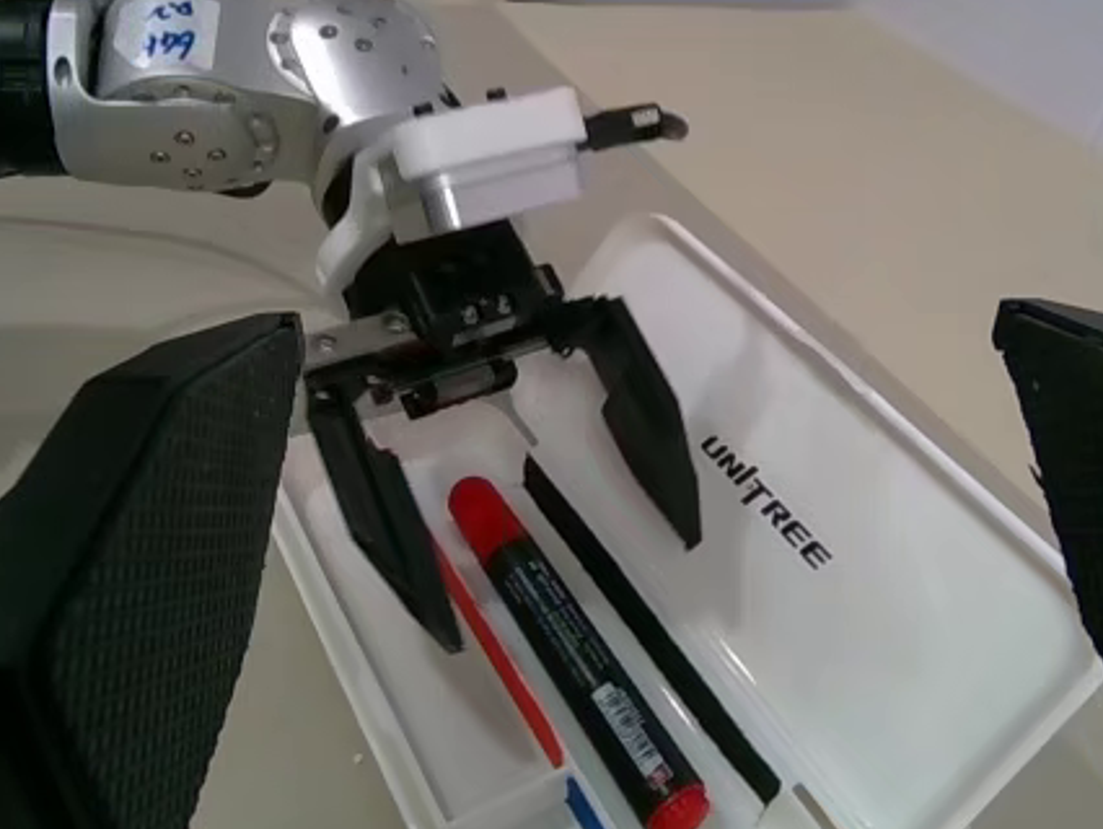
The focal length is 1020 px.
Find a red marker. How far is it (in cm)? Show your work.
Location: (633, 744)
Edge pixels: (549, 674), (601, 640)
Size in the image = sqrt((601 - 549)^2 + (674 - 640)^2) = 62 px
Physical size: about 1.8 cm
Distance = focal length * physical size / size in the image = 1020 * 1.8 / 62 = 29.6 cm
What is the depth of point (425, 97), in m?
0.310
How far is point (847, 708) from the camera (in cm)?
29.5
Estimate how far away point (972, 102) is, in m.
0.834
